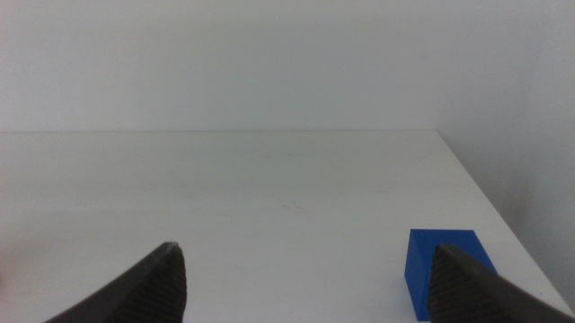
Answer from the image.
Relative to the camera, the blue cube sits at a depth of 31.8 centimetres.
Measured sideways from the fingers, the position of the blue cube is 10.1 centimetres right.
